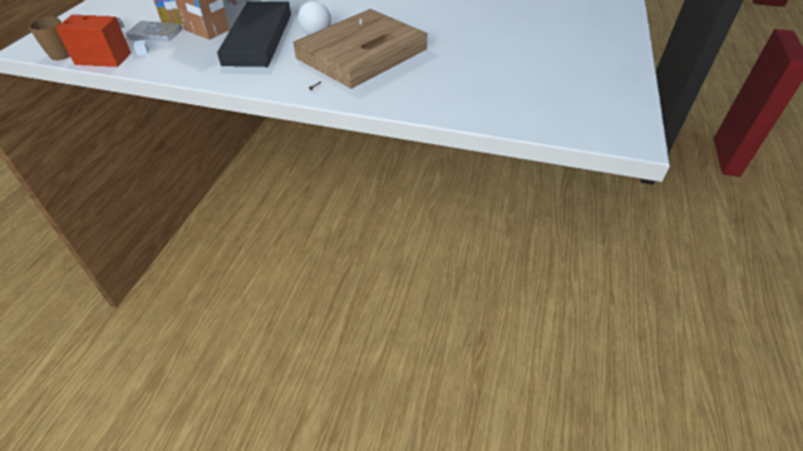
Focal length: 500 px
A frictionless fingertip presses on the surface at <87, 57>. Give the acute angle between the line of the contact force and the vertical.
90°
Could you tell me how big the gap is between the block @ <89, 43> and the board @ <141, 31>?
48 mm
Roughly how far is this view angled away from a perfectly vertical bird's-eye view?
43°
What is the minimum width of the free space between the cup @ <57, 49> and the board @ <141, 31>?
86 mm
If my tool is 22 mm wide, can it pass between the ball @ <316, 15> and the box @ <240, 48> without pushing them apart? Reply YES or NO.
YES
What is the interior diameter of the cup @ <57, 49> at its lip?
43 mm
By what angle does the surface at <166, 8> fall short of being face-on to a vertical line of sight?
90°
